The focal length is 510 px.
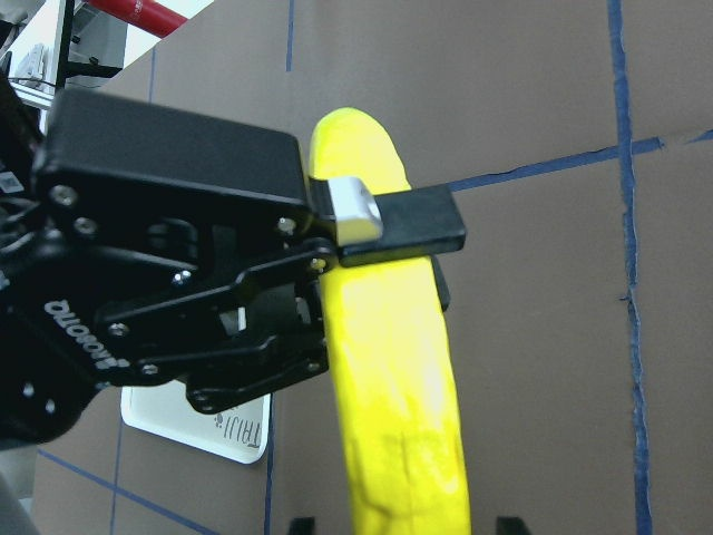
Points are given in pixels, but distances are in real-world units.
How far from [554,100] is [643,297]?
176mm

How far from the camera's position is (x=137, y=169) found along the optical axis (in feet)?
0.360

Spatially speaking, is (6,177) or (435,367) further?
(6,177)

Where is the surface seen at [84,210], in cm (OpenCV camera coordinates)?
(-5.9, -1.2, 11.1)

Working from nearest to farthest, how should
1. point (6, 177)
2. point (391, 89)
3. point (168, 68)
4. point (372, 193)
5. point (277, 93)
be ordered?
point (372, 193) → point (6, 177) → point (391, 89) → point (277, 93) → point (168, 68)

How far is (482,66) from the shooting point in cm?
48.0

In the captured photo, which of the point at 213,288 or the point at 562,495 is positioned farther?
the point at 562,495

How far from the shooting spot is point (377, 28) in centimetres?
58.0

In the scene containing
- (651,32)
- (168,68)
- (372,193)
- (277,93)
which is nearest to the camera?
(372,193)

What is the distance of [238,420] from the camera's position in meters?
0.654

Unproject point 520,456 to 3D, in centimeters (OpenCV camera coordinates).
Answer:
(12.9, 15.1, 40.9)

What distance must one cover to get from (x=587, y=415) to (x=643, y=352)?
2.40 inches

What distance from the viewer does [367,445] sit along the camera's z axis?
13.8cm

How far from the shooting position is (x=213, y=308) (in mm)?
138

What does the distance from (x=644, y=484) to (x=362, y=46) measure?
1.662ft

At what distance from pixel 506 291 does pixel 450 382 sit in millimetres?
310

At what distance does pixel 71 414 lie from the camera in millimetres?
157

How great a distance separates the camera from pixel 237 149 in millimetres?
124

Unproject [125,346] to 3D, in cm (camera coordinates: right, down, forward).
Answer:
(-6.4, 2.2, 14.2)

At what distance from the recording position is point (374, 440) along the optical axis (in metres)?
0.138

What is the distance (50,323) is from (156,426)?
0.725m

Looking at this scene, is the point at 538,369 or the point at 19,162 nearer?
the point at 19,162

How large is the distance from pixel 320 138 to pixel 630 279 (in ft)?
0.979
